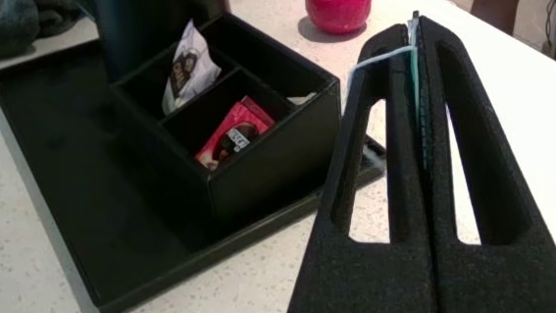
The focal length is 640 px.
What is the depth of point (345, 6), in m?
0.710
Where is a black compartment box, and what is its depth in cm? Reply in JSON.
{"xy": [227, 195], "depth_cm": 44.8}
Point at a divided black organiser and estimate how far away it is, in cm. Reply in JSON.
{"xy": [154, 215], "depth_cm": 49.0}
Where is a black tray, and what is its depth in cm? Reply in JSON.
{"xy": [136, 249], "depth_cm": 46.2}
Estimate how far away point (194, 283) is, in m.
0.439
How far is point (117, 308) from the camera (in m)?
0.414
